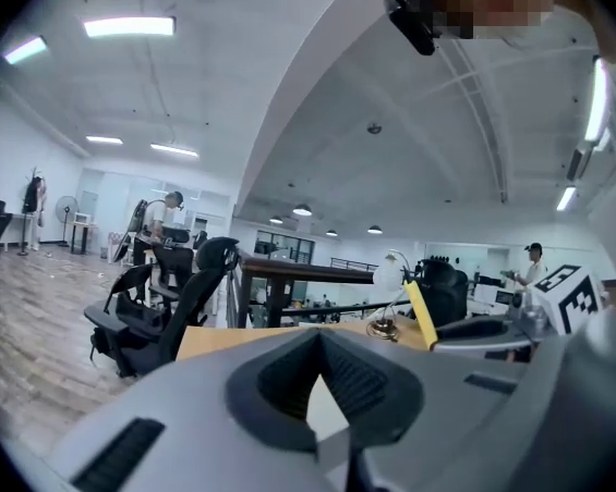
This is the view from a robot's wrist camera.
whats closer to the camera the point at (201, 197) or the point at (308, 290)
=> The point at (201, 197)
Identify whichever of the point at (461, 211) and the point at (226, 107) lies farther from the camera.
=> The point at (461, 211)
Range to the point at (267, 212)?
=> About 6.33 m
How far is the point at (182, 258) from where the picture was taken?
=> About 1.63 m
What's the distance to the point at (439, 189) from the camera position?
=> About 3.49 m
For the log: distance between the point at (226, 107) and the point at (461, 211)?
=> About 6.58 m
